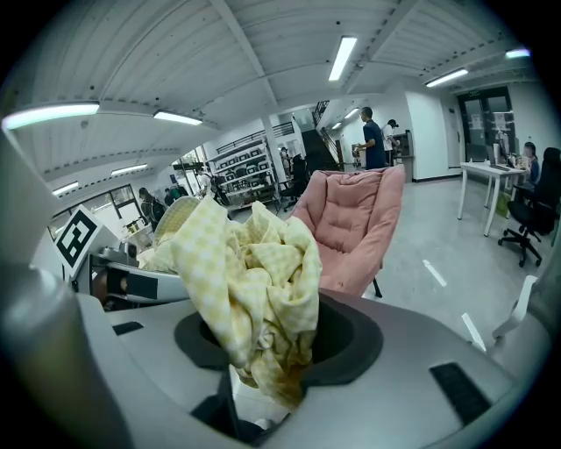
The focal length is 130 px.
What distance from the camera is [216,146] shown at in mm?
4005

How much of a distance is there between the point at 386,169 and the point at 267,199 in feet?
10.335

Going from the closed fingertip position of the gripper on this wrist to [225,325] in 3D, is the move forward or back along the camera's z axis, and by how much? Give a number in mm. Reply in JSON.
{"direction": "back", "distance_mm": 47}

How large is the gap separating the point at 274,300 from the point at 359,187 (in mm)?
825

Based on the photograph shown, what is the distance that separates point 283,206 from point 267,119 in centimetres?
257.2

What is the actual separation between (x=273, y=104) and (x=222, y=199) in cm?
310.5

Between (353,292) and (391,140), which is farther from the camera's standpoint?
(391,140)

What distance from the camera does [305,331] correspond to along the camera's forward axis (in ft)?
0.244

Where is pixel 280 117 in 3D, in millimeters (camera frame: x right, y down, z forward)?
(38, -3943, 4207)

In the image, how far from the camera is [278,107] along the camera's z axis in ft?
10.015

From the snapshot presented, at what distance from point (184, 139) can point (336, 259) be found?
16.567 feet

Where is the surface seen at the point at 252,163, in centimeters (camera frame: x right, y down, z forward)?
(-76.1, -166.1, 352.3)

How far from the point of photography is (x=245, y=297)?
2.88 inches

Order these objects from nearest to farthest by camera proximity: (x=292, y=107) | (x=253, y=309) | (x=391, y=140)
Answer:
(x=253, y=309)
(x=391, y=140)
(x=292, y=107)

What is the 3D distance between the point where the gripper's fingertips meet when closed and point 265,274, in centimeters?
2.3

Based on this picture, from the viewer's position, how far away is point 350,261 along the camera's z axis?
43.3 cm

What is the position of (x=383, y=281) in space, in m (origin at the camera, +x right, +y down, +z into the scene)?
(0.826, 0.471, 0.841)

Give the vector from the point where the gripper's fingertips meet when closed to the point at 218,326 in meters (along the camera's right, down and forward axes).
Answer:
(-0.026, 0.004, -0.048)

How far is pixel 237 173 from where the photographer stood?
11.990 feet

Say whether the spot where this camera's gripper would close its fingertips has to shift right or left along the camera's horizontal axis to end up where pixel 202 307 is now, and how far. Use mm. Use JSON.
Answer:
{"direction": "left", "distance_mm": 34}

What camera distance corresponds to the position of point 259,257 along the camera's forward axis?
0.096 metres

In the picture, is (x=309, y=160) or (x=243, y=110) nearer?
(x=309, y=160)

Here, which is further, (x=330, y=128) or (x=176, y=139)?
(x=330, y=128)

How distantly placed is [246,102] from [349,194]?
3.597m

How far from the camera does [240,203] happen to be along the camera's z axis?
3950 mm

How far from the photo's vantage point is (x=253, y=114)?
322.7cm

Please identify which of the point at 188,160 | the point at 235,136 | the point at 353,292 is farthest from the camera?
the point at 188,160
